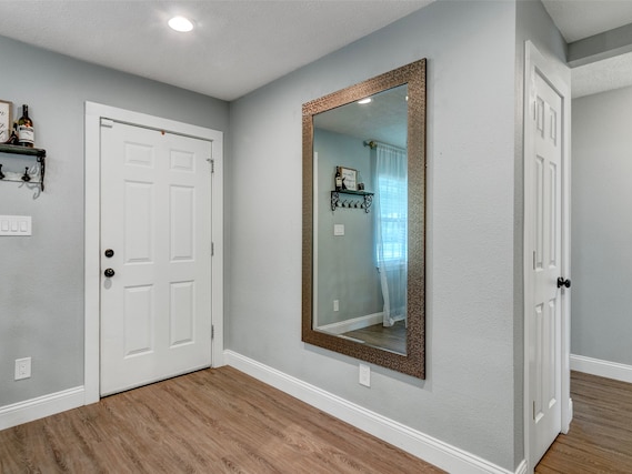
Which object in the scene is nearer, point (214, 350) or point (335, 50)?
point (335, 50)

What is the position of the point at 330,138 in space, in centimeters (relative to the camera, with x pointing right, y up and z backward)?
(10, 68, -254)

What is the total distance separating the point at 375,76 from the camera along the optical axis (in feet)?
7.30

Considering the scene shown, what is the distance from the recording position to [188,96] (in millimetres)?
3090

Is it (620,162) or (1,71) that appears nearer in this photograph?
(1,71)

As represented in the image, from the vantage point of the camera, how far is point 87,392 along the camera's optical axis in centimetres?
253

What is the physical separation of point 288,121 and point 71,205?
65.1 inches

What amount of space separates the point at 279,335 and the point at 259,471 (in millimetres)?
1102

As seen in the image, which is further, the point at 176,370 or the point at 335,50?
the point at 176,370

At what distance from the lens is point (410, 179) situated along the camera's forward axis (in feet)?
6.70

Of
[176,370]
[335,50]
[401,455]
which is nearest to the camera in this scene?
[401,455]

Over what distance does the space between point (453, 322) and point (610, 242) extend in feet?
7.47

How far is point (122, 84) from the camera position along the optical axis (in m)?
2.72

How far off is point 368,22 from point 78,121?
204 centimetres

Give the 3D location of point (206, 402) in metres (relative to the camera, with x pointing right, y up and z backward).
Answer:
(-0.79, -1.19, -2.61)

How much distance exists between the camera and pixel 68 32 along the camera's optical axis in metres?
2.17

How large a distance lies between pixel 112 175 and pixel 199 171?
27.8 inches

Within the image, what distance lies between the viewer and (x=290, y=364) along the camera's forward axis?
2797 mm

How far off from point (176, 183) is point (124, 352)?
138 cm

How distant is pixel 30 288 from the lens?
232 cm

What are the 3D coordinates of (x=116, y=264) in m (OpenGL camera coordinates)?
(-1.50, -0.21, -2.69)

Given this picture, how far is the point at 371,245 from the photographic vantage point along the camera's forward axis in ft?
7.60

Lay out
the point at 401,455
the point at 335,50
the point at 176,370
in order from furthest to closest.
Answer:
the point at 176,370 → the point at 335,50 → the point at 401,455
